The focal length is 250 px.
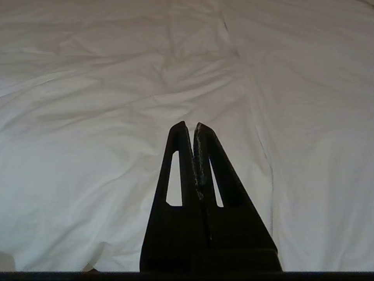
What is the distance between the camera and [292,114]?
1.329 ft

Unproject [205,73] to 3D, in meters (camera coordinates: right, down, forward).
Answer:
(0.036, -0.139, 0.534)

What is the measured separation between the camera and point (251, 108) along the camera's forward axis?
1.405 ft

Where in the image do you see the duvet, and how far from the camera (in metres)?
(80, 97), 0.454 metres

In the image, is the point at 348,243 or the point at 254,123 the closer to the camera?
the point at 348,243

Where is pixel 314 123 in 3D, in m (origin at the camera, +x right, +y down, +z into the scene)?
(0.191, -0.025, 0.389)

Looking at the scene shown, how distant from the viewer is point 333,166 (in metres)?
0.353

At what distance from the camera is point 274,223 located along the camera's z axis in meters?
0.327

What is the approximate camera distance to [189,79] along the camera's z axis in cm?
53.4

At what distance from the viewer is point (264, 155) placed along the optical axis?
14.82 inches

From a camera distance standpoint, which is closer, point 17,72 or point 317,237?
point 317,237

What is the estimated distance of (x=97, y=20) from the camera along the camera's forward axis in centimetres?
80.8

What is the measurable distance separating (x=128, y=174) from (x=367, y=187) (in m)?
0.316

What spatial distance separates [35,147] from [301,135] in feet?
1.310

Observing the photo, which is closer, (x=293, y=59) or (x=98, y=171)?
(x=98, y=171)

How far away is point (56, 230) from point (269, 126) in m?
0.342

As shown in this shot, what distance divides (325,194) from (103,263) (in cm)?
30.2

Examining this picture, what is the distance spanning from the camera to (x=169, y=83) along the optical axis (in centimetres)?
53.8
